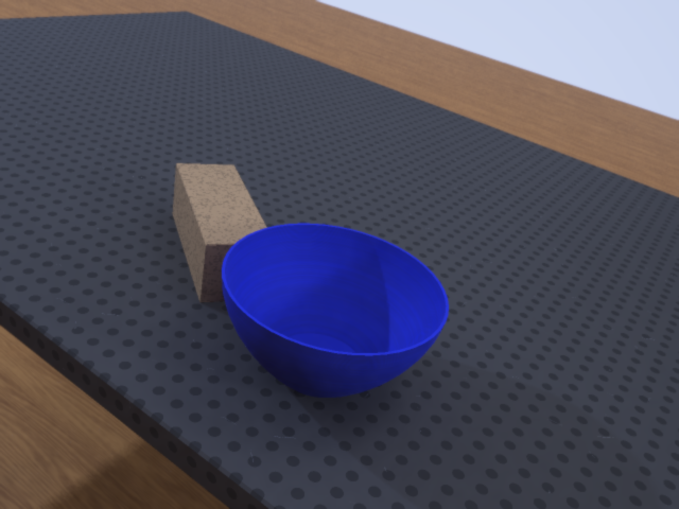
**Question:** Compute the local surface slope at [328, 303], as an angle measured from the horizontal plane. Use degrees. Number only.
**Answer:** 51

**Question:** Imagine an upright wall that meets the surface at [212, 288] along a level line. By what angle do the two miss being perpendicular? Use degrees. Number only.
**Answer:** 90

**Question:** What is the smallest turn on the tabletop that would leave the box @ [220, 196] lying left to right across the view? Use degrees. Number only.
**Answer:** 69

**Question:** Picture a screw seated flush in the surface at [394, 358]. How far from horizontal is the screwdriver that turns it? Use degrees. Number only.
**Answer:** 7

